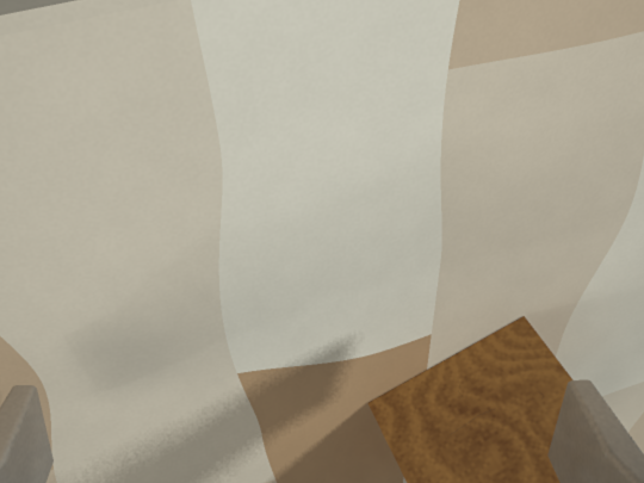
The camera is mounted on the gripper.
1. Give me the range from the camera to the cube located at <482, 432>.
Roughly 17.8 centimeters from the viewpoint.
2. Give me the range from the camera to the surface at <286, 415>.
Roughly 18.4 centimeters from the viewpoint.
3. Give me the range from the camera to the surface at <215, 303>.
Roughly 14.6 centimeters from the viewpoint.
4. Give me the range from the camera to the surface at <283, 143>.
Roughly 12.4 centimeters from the viewpoint.
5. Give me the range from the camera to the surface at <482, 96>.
Roughly 13.4 centimeters from the viewpoint.
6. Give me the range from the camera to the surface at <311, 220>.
Roughly 14.0 centimeters from the viewpoint.
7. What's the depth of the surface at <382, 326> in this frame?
The surface at <382, 326> sits about 17.2 centimeters away.
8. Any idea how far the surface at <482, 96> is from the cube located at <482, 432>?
Looks like 8.7 centimeters.
